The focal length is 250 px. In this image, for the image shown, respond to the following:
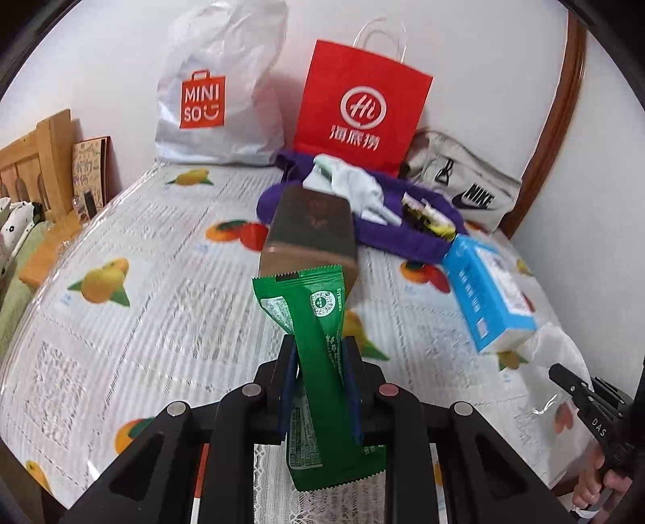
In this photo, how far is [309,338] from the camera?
0.11 meters

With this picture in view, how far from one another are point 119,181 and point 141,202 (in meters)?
0.47

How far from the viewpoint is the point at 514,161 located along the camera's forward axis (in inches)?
20.74

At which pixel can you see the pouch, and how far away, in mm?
[323, 362], 107 mm

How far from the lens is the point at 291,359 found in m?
0.10

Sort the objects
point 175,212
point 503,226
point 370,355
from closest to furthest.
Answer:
point 370,355 → point 175,212 → point 503,226

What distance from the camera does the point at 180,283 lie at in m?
0.21

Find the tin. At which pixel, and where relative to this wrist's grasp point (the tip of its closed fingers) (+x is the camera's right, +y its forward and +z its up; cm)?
[310, 238], offset (-0.7, 7.4, 6.9)

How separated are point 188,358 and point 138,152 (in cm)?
65.6

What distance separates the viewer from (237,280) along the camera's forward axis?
23.4 cm

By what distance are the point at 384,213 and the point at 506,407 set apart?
30.5 centimetres

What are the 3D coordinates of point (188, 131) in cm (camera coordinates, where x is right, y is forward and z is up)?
(-22.1, 32.2, 25.1)

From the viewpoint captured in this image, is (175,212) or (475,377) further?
(175,212)

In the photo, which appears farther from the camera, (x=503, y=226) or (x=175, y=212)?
(x=503, y=226)

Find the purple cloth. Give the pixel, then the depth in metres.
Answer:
(402,238), 0.309 metres

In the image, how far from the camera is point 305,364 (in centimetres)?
10.6

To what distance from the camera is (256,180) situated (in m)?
0.39

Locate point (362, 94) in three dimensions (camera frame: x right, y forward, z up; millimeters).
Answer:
(80, 354, 338)

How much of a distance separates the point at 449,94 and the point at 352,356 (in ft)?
2.19

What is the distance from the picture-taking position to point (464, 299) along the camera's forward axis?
28.3 centimetres
